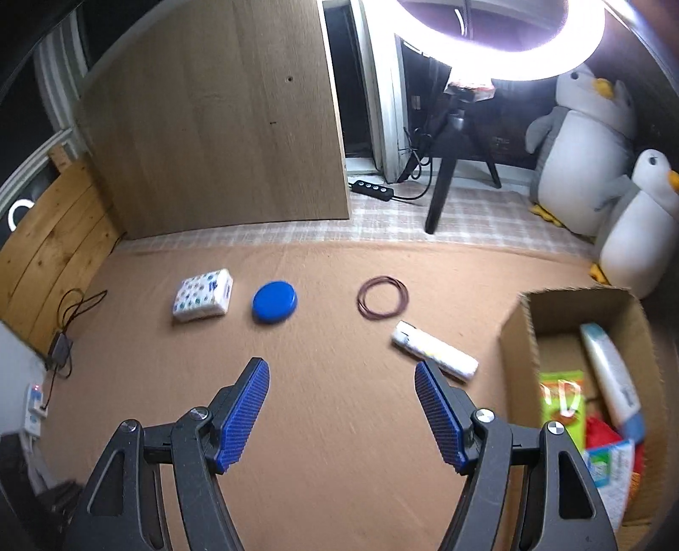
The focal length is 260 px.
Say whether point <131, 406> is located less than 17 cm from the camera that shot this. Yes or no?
no

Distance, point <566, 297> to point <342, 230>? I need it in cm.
28.0

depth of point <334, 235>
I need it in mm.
345

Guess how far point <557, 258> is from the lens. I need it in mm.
259

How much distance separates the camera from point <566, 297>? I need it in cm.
16.8

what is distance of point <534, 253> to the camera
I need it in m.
0.269

